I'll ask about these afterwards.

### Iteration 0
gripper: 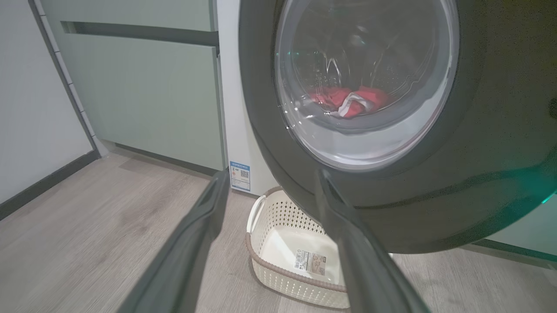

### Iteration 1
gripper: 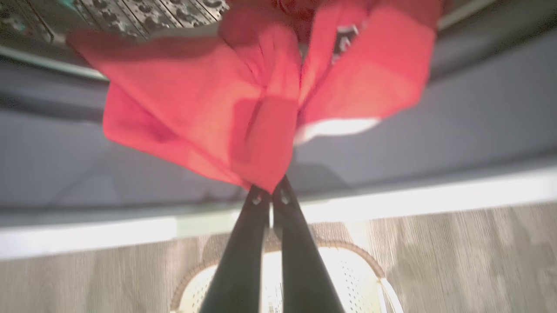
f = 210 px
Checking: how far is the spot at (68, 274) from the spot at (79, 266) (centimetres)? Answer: 2.3 cm
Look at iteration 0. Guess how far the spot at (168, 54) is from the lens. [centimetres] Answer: 55.6 cm
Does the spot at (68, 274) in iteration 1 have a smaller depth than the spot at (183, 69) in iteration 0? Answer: Yes
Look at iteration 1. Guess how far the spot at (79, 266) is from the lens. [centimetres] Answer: 40.9 cm
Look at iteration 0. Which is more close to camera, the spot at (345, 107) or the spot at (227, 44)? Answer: The spot at (227, 44)
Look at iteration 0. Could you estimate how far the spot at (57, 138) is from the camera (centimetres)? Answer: 75.6 cm
